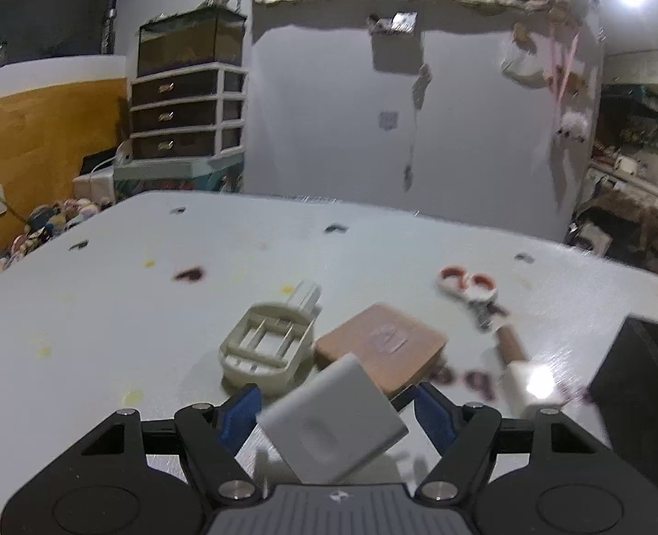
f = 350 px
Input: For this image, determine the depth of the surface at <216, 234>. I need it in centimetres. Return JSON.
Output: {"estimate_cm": 41.3}
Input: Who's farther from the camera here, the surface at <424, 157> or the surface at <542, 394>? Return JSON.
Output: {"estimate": "surface at <424, 157>"}
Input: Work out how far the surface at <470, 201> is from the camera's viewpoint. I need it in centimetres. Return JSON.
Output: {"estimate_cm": 102.3}
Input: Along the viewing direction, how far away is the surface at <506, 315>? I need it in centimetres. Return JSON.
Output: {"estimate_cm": 28.6}
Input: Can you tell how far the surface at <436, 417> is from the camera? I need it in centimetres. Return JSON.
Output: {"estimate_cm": 10.8}
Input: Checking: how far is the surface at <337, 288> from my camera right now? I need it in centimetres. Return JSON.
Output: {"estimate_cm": 31.1}
